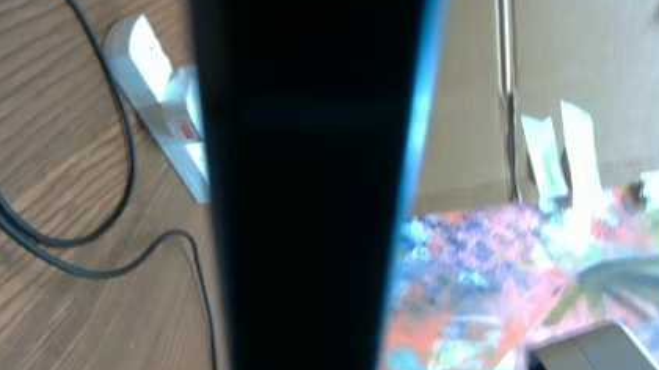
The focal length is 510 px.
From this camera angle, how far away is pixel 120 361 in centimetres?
34.3

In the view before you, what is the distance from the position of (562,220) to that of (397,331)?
0.433 metres

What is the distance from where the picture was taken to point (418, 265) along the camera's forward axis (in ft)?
3.623

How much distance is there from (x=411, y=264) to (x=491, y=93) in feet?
1.291

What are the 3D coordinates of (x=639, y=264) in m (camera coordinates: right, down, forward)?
(0.650, 0.167, 1.101)

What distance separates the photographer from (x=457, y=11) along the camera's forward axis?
85.9 cm

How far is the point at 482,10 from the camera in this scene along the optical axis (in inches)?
33.76

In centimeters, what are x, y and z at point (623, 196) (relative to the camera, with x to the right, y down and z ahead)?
(57.2, 2.3, 102.2)

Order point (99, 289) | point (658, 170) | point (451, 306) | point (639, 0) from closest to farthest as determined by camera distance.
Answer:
point (99, 289) < point (639, 0) < point (658, 170) < point (451, 306)

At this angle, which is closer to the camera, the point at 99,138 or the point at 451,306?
the point at 99,138

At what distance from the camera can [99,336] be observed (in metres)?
0.323

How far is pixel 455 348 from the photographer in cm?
121.5

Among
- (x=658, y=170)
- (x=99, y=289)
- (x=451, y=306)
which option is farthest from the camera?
(x=451, y=306)

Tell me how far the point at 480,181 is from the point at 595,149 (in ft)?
0.696

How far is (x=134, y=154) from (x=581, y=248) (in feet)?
3.192

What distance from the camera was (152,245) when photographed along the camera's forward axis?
418mm

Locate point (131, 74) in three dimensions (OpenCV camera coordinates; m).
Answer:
(-0.158, -0.088, 0.397)

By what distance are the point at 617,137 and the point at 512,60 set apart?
0.843ft

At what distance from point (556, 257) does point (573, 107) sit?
1.101ft

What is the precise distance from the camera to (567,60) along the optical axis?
895 mm

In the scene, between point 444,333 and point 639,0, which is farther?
point 444,333

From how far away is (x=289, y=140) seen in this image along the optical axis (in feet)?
0.149
